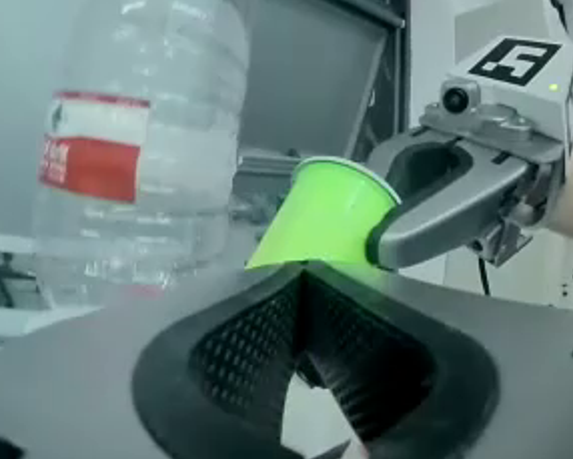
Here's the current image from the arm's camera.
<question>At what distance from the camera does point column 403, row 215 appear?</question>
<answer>149 mm</answer>
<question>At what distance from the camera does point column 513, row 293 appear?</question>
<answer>1057 mm</answer>
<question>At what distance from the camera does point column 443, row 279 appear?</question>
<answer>1296 mm</answer>
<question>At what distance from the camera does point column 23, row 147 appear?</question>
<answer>708 mm</answer>
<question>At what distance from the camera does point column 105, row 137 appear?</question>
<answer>255 mm</answer>
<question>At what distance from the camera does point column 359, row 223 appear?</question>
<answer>151 mm</answer>
